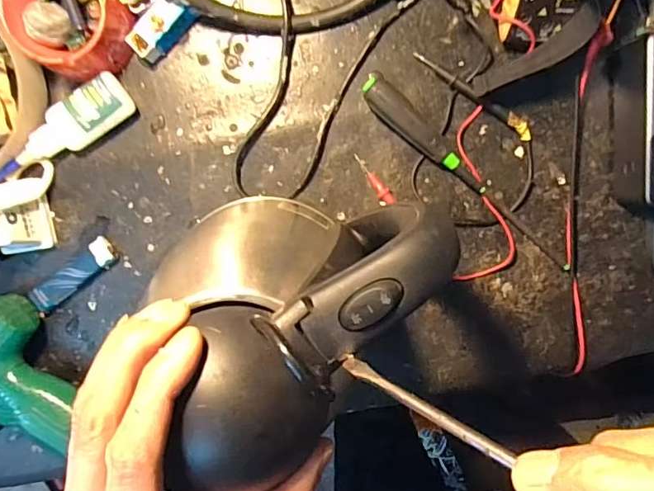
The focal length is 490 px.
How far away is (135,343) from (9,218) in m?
0.257

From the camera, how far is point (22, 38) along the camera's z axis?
371 mm

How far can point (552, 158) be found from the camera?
41.7 centimetres

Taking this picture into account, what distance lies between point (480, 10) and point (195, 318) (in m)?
0.346

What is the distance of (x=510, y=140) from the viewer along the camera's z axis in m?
0.416

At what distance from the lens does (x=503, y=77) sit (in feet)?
1.240

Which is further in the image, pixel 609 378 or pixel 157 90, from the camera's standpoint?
pixel 609 378

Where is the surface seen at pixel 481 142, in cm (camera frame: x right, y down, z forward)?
(13.1, -8.8, 41.5)

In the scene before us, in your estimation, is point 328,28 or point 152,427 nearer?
point 152,427

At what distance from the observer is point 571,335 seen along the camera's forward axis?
0.436m

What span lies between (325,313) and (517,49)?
0.301 m

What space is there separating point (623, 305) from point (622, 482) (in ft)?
1.217

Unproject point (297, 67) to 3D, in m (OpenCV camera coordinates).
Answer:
(-0.024, -0.149, 0.409)

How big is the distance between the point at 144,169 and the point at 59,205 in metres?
0.078

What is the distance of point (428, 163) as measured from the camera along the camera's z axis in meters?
0.418

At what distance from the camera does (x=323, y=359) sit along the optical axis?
0.226 meters

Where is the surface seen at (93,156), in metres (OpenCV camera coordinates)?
(-0.196, -0.075, 0.417)

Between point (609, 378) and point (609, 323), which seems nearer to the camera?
point (609, 323)

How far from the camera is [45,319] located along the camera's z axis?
436 mm

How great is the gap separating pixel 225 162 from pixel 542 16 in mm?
276

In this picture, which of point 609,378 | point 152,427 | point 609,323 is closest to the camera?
point 152,427

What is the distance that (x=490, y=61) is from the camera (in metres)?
0.407

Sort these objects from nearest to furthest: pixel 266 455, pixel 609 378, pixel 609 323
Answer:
pixel 266 455 < pixel 609 323 < pixel 609 378
